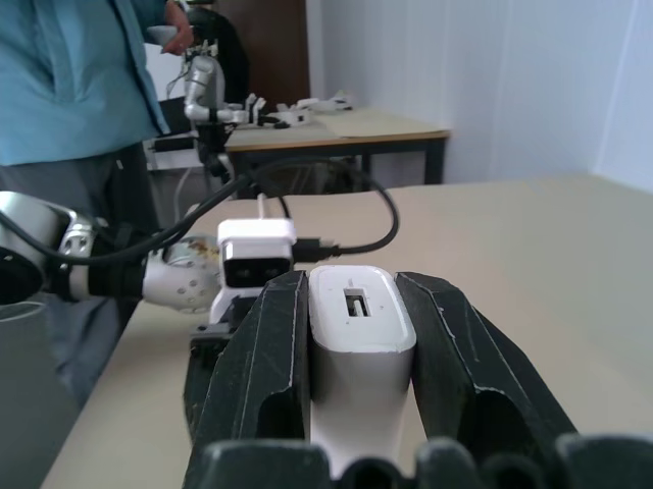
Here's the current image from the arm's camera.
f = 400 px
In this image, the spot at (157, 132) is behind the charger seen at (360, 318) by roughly 88.0 cm.
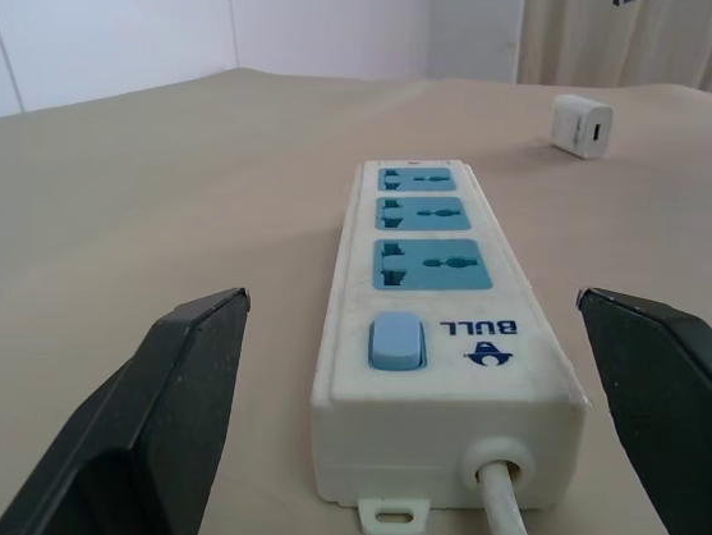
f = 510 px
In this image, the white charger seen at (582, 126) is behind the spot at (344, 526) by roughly 22.5 cm.
